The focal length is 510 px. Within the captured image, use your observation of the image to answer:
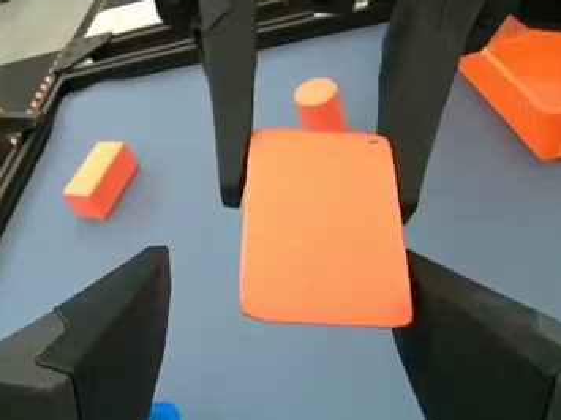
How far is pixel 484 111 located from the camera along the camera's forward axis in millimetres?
378

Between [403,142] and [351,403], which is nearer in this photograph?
[403,142]

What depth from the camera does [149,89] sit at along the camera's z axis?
0.51 meters

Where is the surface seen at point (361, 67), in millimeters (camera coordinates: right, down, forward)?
(69, -124, 447)

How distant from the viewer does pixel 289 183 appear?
10.8 cm

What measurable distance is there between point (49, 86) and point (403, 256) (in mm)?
536

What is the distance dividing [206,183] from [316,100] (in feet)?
0.38

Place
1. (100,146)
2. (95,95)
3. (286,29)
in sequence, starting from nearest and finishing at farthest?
(100,146), (286,29), (95,95)

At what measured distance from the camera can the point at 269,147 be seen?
0.11 metres

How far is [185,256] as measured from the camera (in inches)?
14.16

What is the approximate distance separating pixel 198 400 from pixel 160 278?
219mm

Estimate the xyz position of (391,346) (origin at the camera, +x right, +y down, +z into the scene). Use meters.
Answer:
(0.059, 0.073, 0.286)

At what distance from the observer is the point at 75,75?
1.775ft

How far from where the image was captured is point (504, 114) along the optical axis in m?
0.36

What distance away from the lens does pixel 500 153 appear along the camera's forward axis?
13.77 inches

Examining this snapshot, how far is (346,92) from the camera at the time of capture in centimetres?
43.0

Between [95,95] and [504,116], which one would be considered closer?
[504,116]

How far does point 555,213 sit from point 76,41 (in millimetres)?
520

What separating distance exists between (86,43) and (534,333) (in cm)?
60.4

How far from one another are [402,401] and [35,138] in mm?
409

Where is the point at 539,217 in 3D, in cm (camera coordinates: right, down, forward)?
(15.0, 0.4, 31.4)

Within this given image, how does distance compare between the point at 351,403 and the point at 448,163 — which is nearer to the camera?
the point at 351,403

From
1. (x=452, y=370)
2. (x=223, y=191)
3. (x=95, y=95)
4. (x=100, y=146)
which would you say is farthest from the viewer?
(x=95, y=95)
